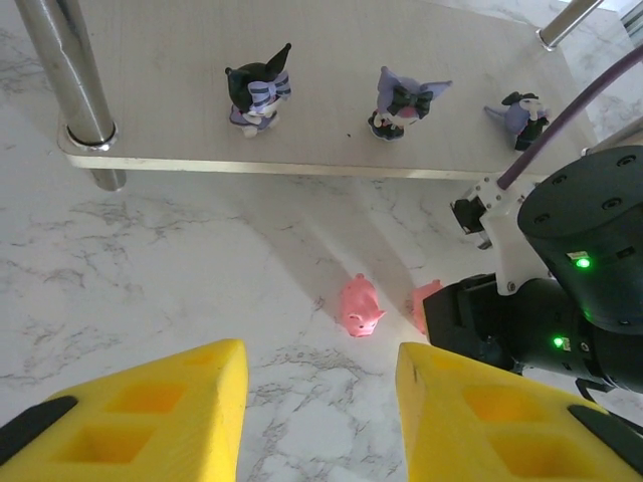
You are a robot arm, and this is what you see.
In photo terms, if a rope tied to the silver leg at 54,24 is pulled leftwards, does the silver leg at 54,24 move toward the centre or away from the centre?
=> away from the centre
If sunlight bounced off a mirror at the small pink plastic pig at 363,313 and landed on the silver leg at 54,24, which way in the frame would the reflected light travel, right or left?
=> left
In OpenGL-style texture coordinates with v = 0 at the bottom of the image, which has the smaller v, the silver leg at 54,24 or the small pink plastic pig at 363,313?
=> the small pink plastic pig
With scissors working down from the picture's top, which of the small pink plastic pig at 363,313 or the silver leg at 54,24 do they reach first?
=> the silver leg
